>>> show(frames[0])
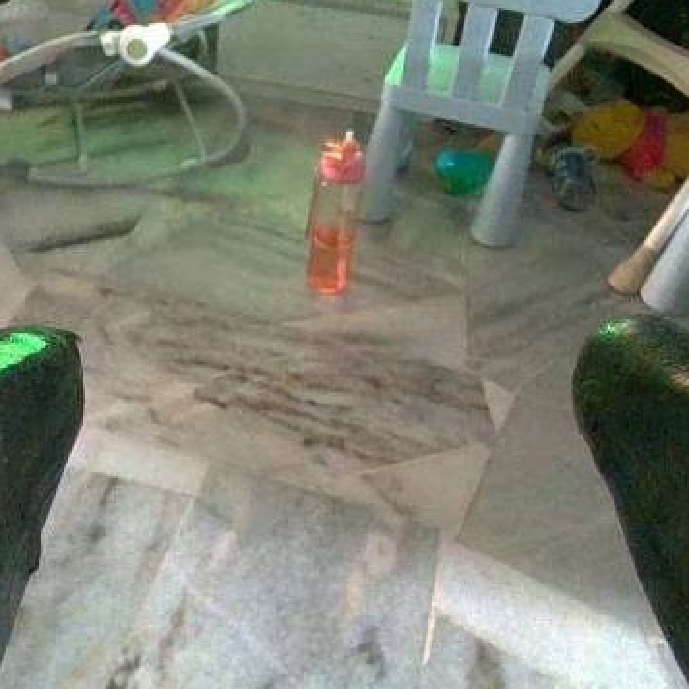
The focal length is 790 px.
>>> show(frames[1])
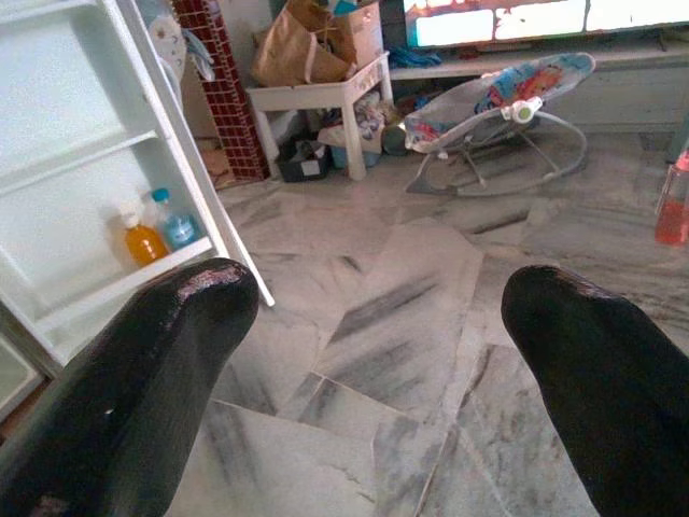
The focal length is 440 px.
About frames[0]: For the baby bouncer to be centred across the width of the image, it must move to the right.
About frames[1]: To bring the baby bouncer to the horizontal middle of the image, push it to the left.
